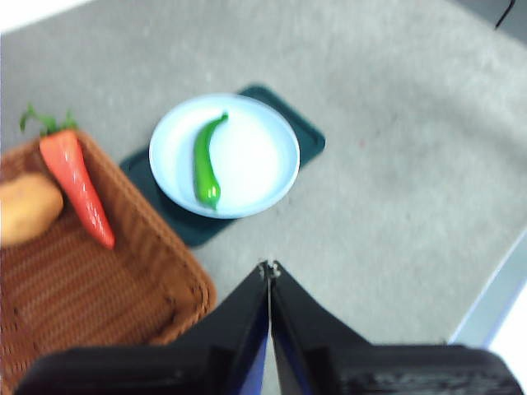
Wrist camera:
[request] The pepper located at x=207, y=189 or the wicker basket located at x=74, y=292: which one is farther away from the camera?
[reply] The pepper.
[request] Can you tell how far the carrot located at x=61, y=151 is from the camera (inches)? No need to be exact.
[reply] About 17 inches.
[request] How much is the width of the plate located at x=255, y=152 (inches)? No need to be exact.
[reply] About 8 inches.
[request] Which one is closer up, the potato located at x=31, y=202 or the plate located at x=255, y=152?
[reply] The potato.
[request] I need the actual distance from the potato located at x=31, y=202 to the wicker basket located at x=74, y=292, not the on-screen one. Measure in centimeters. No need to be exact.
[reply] About 11 centimeters.
